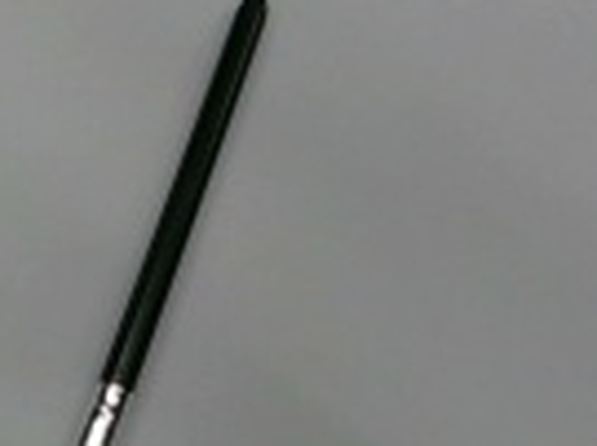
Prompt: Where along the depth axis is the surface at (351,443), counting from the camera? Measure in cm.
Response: 20.3

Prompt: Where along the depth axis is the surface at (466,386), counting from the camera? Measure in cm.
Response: 21.7

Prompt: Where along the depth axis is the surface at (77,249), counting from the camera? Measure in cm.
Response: 19.9

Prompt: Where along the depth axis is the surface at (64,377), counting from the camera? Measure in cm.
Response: 18.7

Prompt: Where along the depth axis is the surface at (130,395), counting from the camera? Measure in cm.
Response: 19.0

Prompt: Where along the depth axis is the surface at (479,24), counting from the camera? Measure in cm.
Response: 25.8

